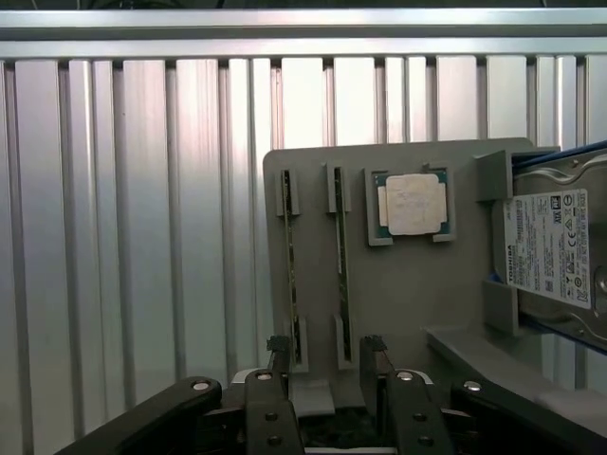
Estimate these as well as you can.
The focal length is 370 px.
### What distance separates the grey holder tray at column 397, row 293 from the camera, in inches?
About 11.1 in from the camera.

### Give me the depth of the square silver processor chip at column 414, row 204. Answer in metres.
The camera is 0.268 m from the square silver processor chip at column 414, row 204.

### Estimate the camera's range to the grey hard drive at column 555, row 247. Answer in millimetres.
211 mm or so.

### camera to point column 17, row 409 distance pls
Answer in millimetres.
Maybe 285 mm.

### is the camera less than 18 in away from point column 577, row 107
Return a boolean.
true

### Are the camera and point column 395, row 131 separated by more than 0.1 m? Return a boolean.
true

